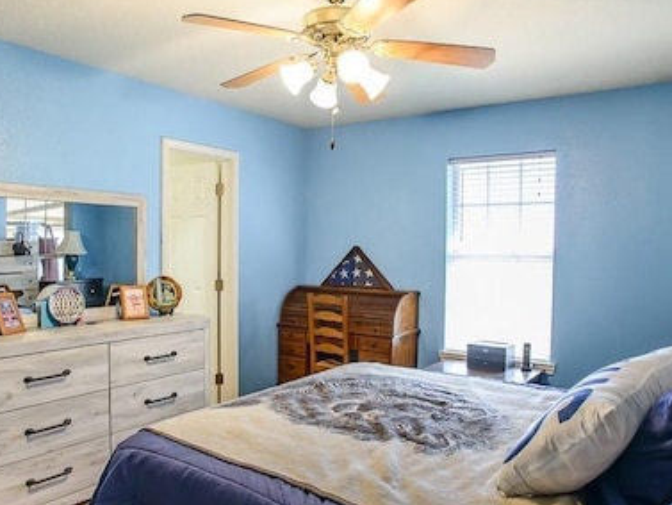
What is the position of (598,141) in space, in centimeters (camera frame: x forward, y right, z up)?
(369, 175, 73)

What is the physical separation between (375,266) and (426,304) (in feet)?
1.81

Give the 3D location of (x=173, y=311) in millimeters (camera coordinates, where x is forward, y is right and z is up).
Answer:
(3599, -1109, -405)

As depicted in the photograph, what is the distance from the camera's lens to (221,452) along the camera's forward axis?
5.68ft

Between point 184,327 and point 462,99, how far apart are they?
248cm

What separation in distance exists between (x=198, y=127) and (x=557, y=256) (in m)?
2.72

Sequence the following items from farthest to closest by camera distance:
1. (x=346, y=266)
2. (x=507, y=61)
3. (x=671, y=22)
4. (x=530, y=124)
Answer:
1. (x=346, y=266)
2. (x=530, y=124)
3. (x=507, y=61)
4. (x=671, y=22)

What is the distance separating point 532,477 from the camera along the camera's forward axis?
4.70 ft

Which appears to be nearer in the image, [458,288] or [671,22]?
[671,22]

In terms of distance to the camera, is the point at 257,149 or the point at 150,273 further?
the point at 257,149

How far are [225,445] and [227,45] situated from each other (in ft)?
6.77

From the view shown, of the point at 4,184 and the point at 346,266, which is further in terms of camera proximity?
the point at 346,266

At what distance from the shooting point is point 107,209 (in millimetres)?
3328

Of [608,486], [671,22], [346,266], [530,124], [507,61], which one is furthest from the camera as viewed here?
[346,266]

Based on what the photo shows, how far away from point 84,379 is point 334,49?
202 centimetres

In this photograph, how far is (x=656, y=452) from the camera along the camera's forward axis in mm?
1389

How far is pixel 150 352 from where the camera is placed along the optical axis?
9.92 ft

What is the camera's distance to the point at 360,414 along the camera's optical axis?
2.16m

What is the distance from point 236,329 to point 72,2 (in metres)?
2.58

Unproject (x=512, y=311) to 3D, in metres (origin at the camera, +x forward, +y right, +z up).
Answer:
(4.02, 1.30, -0.44)

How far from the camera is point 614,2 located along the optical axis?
2380 mm

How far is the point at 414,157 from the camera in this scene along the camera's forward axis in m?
4.39

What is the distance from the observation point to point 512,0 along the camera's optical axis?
236 cm
